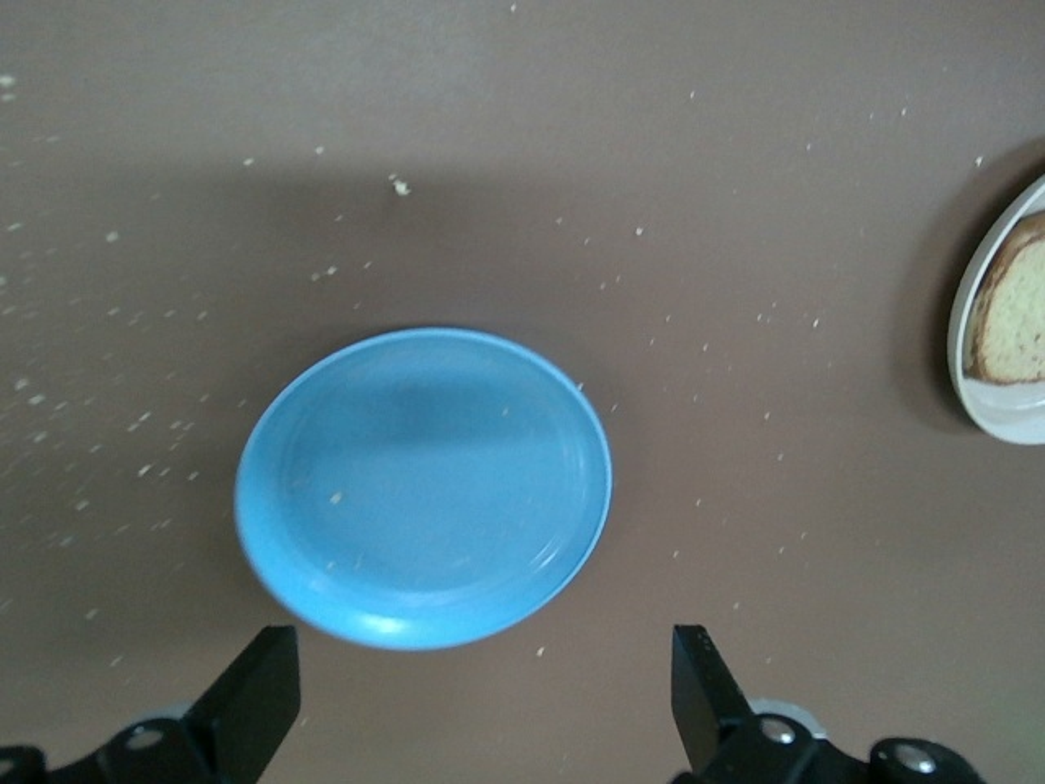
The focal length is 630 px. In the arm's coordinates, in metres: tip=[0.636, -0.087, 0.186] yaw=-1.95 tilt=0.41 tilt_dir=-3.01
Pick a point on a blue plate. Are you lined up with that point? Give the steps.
Blue plate: pixel (425, 487)
Spot straight below the gripper: (433, 374)
Offset right in the image ≈ -0.010 m
Offset up in the image ≈ -0.069 m
Image right, in the arm's axes = (cos(yaw), sin(yaw)) = (cos(-1.95), sin(-1.95)) = (-0.370, -0.929)
Image up, in the arm's axes = (-sin(yaw), cos(yaw)) = (0.929, -0.370)
Move = offset right × image right + offset up × image up = -0.010 × (-0.370, -0.929) + (-0.069) × (0.929, -0.370) = (-0.060, 0.035) m
New position = tip + move = (0.636, -0.087) + (-0.060, 0.035) = (0.576, -0.052) m
Distance to move = √((-0.060)² + 0.035²) = 0.069 m
Lined up (within 0.02 m)? 0.069 ≥ 0.02, so no
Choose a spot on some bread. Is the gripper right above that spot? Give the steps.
Bread: pixel (1013, 311)
Spot straight below the gripper: (433, 374)
Offset right in the image ≈ 0.365 m
Offset up in the image ≈ 0.000 m
Image right, in the arm's axes = (cos(yaw), sin(yaw)) = (cos(-1.95), sin(-1.95)) = (-0.370, -0.929)
Image up, in the arm's axes = (-sin(yaw), cos(yaw)) = (0.929, -0.370)
Move = offset right × image right + offset up × image up = 0.365 × (-0.370, -0.929) + 0.000 × (0.929, -0.370) = (-0.135, -0.339) m
New position = tip + move = (0.636, -0.087) + (-0.135, -0.339) = (0.501, -0.426) m
Distance to move = √((-0.135)² + (-0.339)²) = 0.365 m
Lined up (within 0.02 m)? 0.365 ≥ 0.02, so no
